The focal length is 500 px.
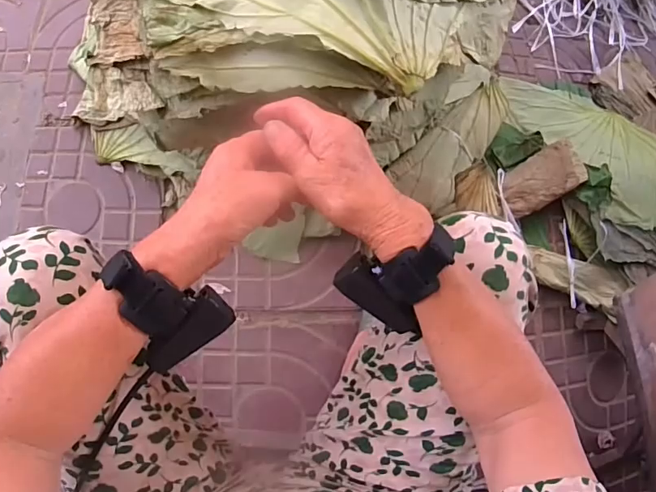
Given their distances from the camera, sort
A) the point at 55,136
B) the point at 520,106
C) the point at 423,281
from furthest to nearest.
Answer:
the point at 520,106, the point at 55,136, the point at 423,281

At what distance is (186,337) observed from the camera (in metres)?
0.337

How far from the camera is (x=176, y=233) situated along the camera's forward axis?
11.88 inches

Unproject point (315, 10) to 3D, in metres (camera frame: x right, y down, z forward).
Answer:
(-0.010, -0.236, 0.465)

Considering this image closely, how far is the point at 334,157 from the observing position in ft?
1.091

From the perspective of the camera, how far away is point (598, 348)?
0.853 metres

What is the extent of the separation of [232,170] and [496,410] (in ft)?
0.831

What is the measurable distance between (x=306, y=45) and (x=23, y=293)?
347 mm

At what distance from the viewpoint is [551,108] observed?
959 mm

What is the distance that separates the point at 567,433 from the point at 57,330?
13.73 inches

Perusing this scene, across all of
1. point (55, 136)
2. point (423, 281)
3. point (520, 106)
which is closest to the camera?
point (423, 281)

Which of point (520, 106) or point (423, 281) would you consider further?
point (520, 106)

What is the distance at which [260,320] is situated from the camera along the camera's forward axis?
0.740m

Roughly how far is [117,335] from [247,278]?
459mm

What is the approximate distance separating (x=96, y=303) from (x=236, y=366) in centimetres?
46.0

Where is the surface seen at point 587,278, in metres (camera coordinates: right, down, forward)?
(0.467, 0.068, 0.815)

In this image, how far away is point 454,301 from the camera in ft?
1.118

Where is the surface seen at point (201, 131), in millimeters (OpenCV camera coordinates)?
(-152, -137, 581)

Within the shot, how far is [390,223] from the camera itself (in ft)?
1.091

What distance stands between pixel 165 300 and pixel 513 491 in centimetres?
25.5

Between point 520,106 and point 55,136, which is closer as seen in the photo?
point 55,136

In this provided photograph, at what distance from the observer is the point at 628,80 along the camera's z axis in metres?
1.045
